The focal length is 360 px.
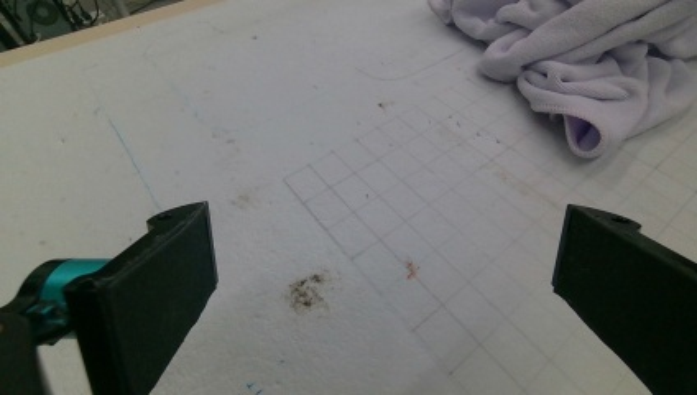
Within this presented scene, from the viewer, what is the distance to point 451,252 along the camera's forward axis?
194 mm

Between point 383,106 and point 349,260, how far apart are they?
135 millimetres

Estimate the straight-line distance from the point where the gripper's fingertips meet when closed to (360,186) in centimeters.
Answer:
11.0

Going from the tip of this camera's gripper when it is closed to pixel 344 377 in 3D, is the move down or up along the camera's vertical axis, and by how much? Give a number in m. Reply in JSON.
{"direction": "down", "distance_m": 0.071}

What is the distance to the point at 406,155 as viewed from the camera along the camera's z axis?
240 mm

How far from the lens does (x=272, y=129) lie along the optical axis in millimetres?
257

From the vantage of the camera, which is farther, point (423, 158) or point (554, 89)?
point (554, 89)

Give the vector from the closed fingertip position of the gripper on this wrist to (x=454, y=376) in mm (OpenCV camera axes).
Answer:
(37, 71, 43)

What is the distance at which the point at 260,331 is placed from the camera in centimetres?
16.8

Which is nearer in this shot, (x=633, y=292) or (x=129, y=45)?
(x=633, y=292)

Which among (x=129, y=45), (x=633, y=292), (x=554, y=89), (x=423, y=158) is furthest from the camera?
(x=129, y=45)

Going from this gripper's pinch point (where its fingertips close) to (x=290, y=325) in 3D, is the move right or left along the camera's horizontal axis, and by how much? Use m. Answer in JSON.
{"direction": "left", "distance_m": 0.038}

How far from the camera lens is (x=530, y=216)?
20.9 centimetres

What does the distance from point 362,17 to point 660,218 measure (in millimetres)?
301

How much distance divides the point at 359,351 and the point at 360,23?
310mm

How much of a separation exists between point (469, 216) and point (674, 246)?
0.370ft

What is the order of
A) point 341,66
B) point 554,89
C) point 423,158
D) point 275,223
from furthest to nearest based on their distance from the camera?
1. point 341,66
2. point 554,89
3. point 423,158
4. point 275,223

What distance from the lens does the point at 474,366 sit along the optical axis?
15.9cm

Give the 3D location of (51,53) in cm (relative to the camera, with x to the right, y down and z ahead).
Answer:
(-27.2, -13.2, 32.5)

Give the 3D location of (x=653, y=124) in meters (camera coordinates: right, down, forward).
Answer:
(0.221, -0.053, 0.257)

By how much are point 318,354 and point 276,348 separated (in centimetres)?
1.9

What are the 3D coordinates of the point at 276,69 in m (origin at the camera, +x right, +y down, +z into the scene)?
(-0.061, -0.109, 0.305)

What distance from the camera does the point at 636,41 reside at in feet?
0.882

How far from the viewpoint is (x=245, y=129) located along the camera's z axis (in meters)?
0.257

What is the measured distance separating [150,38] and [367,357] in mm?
350

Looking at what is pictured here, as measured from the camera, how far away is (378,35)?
340mm
